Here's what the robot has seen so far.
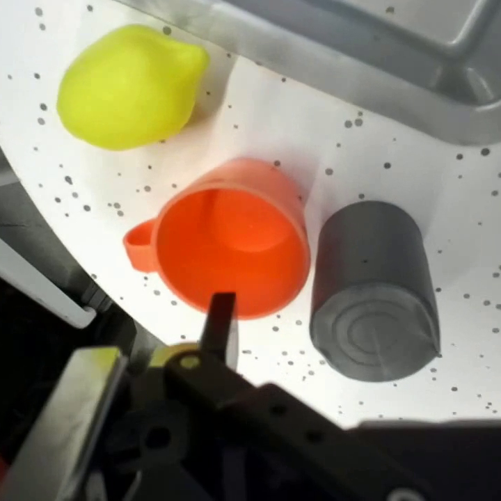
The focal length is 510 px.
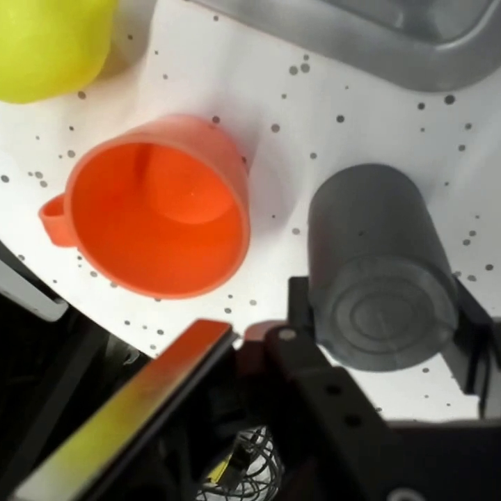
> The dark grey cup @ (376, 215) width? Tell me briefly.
About 4 centimeters, judging by the image.
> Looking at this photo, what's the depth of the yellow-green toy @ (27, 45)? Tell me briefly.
Around 14 centimeters.
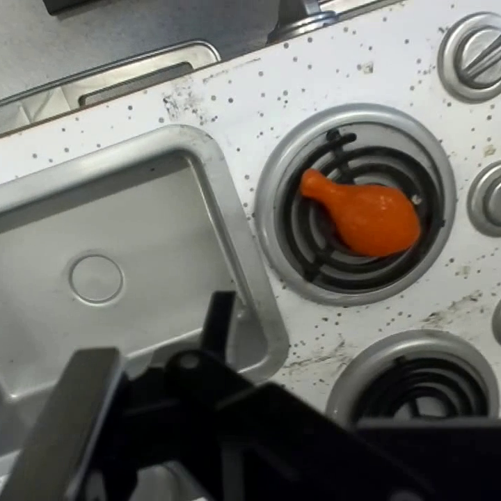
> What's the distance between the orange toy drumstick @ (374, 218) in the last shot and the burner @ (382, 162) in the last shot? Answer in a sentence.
That's roughly 4 centimeters.
